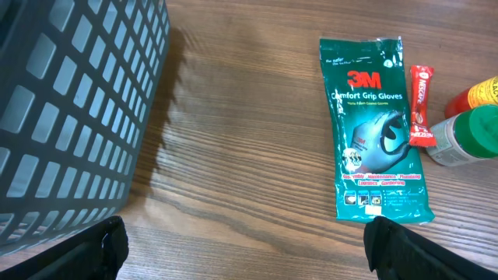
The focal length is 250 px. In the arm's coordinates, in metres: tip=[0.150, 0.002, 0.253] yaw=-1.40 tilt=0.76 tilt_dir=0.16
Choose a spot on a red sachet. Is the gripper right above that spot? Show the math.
Red sachet: pixel (422, 139)
Going straight down, the gripper lands at: (246, 222)
Offset right in the picture ~ 0.253 m
Offset up in the picture ~ 0.117 m
Picture right, in the arm's axes = (cos(yaw), sin(yaw)) = (cos(-1.40), sin(-1.40)) = (0.170, -0.985)
Picture up, in the arm's axes = (-sin(yaw), cos(yaw)) = (0.985, 0.170)
Move = offset right * picture right + offset up * picture up = 0.253 * (0.170, -0.985) + 0.117 * (0.985, 0.170) = (0.158, -0.229) m
New position = tip + move = (0.150, 0.002) + (0.158, -0.229) = (0.308, -0.227) m
Length of the move = sqrt(0.158**2 + (-0.229)**2) = 0.278 m
Lined up (within 0.02 m)? 0.278 >= 0.02, so no
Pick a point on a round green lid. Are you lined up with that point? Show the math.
Round green lid: pixel (476, 123)
Going straight down, the gripper lands at: (246, 222)
Offset right in the picture ~ 0.283 m
Offset up in the picture ~ 0.121 m
Picture right, in the arm's axes = (cos(yaw), sin(yaw)) = (cos(-1.40), sin(-1.40)) = (0.170, -0.985)
Picture up, in the arm's axes = (-sin(yaw), cos(yaw)) = (0.985, 0.170)
Move = offset right * picture right + offset up * picture up = 0.283 * (0.170, -0.985) + 0.121 * (0.985, 0.170) = (0.167, -0.258) m
New position = tip + move = (0.150, 0.002) + (0.167, -0.258) = (0.317, -0.256) m
Length of the move = sqrt(0.167**2 + (-0.258)**2) = 0.307 m
Lined up (within 0.02 m)? 0.307 >= 0.02, so no
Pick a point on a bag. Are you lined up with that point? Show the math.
Bag: pixel (381, 190)
Going straight down, the gripper lands at: (246, 222)
Offset right in the picture ~ 0.186 m
Offset up in the picture ~ 0.045 m
Picture right, in the arm's axes = (cos(yaw), sin(yaw)) = (cos(-1.40), sin(-1.40)) = (0.170, -0.985)
Picture up, in the arm's axes = (-sin(yaw), cos(yaw)) = (0.985, 0.170)
Move = offset right * picture right + offset up * picture up = 0.186 * (0.170, -0.985) + 0.045 * (0.985, 0.170) = (0.076, -0.176) m
New position = tip + move = (0.150, 0.002) + (0.076, -0.176) = (0.226, -0.174) m
Length of the move = sqrt(0.076**2 + (-0.176)**2) = 0.192 m
Lined up (within 0.02 m)? 0.192 >= 0.02, so no
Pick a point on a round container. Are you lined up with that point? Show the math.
Round container: pixel (465, 134)
Going straight down, the gripper lands at: (246, 222)
Offset right in the picture ~ 0.272 m
Offset up in the picture ~ 0.107 m
Picture right, in the arm's axes = (cos(yaw), sin(yaw)) = (cos(-1.40), sin(-1.40)) = (0.170, -0.985)
Picture up, in the arm's axes = (-sin(yaw), cos(yaw)) = (0.985, 0.170)
Move = offset right * picture right + offset up * picture up = 0.272 * (0.170, -0.985) + 0.107 * (0.985, 0.170) = (0.152, -0.250) m
New position = tip + move = (0.150, 0.002) + (0.152, -0.250) = (0.302, -0.248) m
Length of the move = sqrt(0.152**2 + (-0.250)**2) = 0.293 m
Lined up (within 0.02 m)? 0.293 >= 0.02, so no
